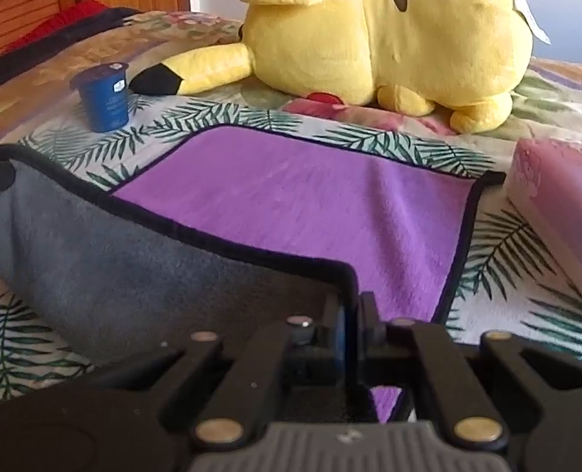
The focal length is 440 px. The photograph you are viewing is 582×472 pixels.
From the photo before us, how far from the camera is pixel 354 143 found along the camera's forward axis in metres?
0.40

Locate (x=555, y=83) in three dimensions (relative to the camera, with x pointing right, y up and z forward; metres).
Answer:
(0.396, 0.229, 0.549)

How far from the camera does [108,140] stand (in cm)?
43.2

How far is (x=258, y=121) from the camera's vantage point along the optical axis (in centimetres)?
44.4

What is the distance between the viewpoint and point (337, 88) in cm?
49.7

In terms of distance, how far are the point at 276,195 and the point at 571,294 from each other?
222 millimetres

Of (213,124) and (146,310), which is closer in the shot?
(146,310)

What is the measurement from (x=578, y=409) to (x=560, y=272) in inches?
9.48

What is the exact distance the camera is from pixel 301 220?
1.010ft

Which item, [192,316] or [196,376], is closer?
[196,376]

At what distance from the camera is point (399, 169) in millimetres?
354

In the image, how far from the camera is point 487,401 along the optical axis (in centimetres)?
6.1

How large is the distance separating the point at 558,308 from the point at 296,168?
0.23 meters

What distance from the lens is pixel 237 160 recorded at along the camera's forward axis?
0.38 meters

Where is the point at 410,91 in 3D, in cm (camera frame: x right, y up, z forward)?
(13.5, 16.7, 47.4)

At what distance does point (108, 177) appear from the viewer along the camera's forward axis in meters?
0.38

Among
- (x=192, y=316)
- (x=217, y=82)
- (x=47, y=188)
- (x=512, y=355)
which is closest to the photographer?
(x=512, y=355)

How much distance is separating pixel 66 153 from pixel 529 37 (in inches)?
20.51

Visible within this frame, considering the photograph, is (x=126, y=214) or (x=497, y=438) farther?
(x=126, y=214)

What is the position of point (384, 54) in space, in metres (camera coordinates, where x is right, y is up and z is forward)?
(0.104, 0.207, 0.464)

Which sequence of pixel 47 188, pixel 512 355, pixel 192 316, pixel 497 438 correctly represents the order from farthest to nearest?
1. pixel 47 188
2. pixel 192 316
3. pixel 512 355
4. pixel 497 438

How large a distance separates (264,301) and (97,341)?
0.09 meters

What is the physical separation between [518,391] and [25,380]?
0.817ft
